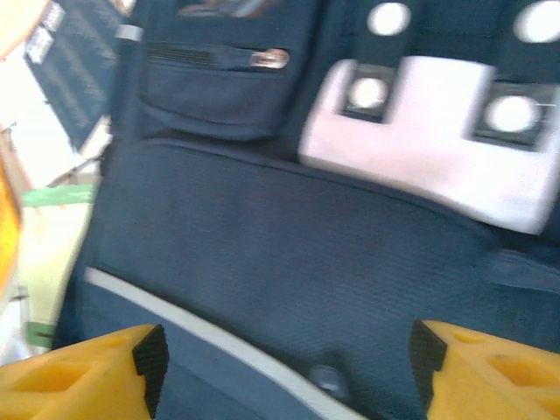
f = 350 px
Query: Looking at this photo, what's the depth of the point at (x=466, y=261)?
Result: Maybe 5.3 in.
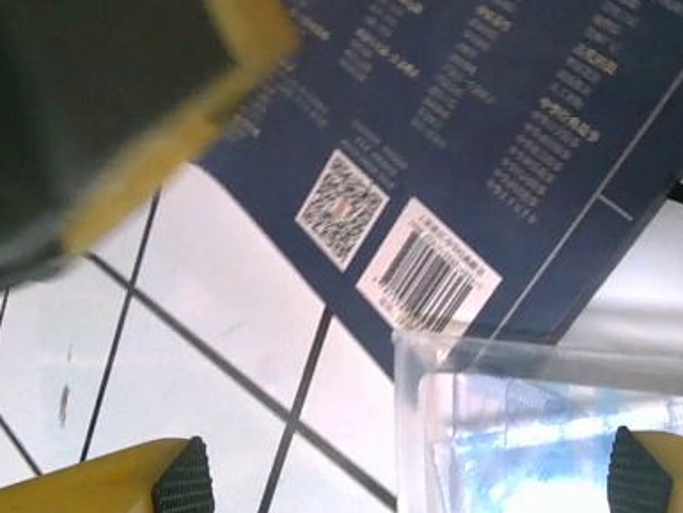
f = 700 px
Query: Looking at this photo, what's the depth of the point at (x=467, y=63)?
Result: Maybe 6.6 in.
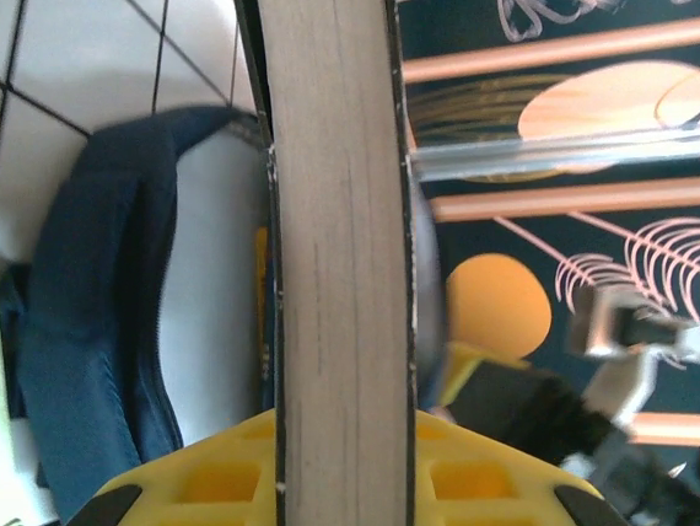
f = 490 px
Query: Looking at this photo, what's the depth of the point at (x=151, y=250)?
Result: Maybe 8.3 in.
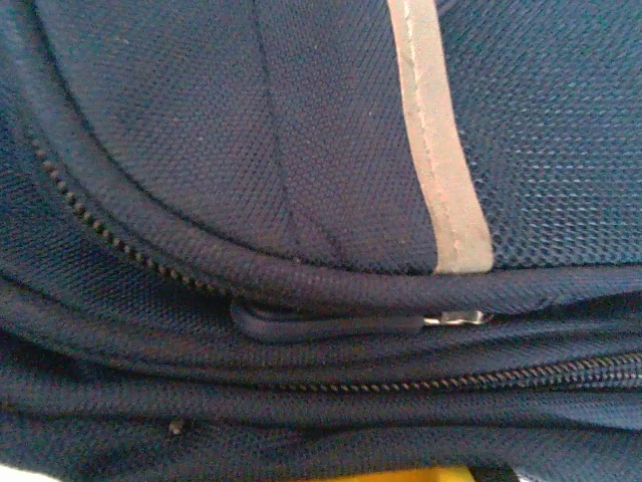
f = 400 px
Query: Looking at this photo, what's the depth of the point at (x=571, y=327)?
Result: Maybe 3.5 in.
